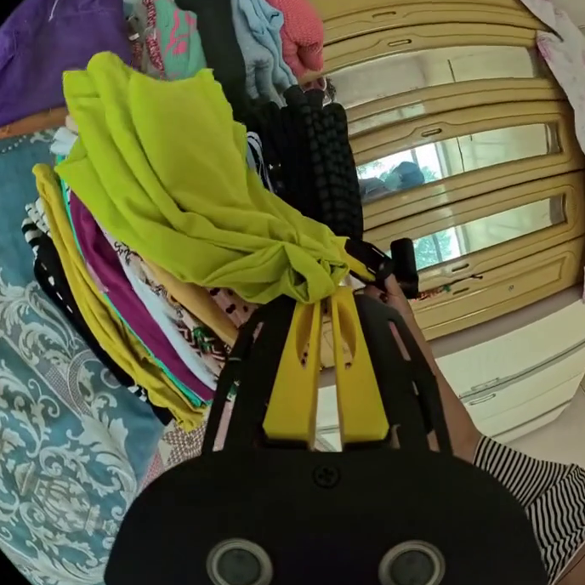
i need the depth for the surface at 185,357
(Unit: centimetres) 31
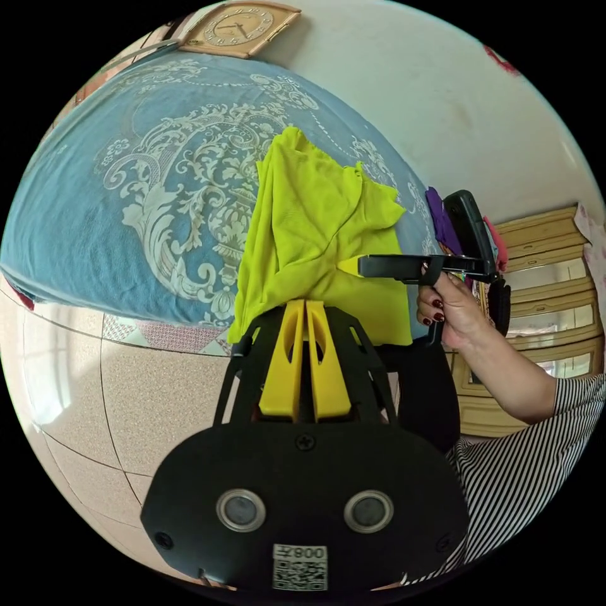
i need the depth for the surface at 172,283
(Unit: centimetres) 24
